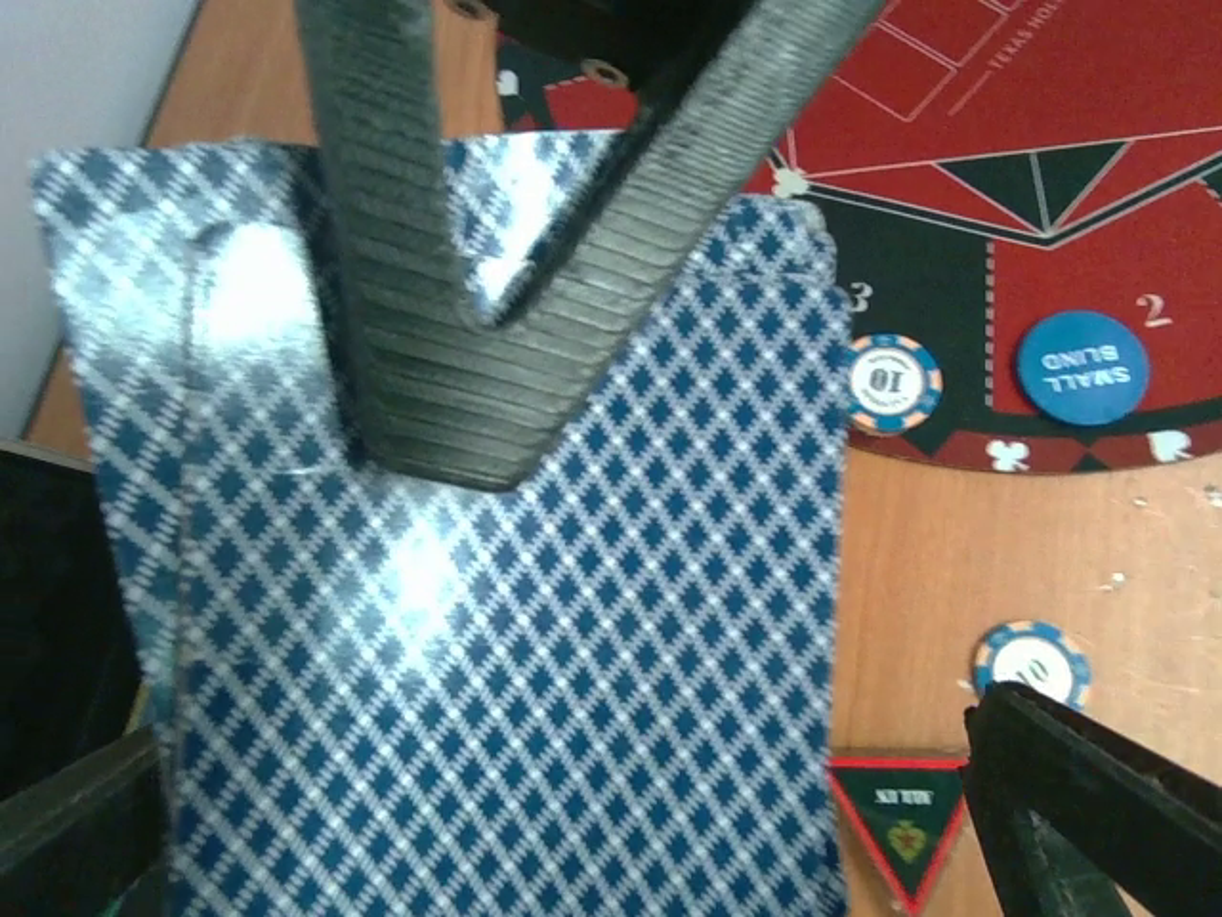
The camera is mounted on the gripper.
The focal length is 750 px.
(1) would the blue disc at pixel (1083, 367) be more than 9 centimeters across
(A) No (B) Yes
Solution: A
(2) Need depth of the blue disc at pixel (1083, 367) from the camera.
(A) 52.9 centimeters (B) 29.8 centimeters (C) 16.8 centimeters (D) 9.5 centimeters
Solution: B
